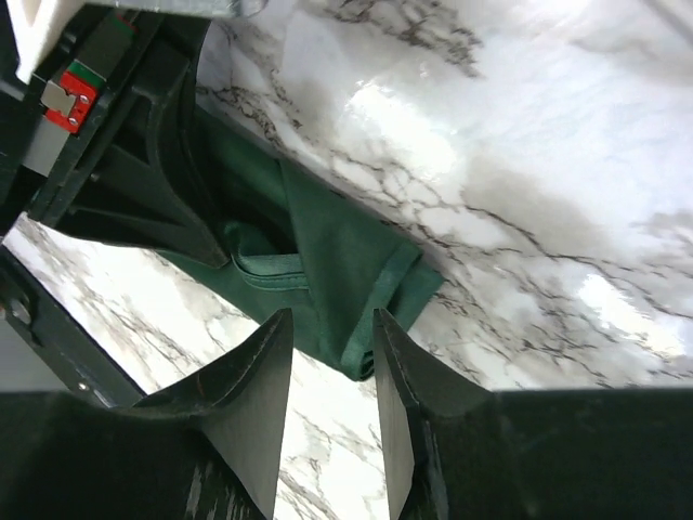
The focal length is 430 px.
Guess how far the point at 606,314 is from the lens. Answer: 15.2 centimetres
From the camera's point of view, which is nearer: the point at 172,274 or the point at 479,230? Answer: the point at 479,230
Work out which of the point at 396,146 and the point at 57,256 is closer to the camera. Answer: the point at 396,146
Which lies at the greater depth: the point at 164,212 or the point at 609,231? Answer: the point at 164,212
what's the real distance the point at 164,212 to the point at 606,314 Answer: 18.0 centimetres
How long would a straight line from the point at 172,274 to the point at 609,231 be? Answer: 24.8 centimetres
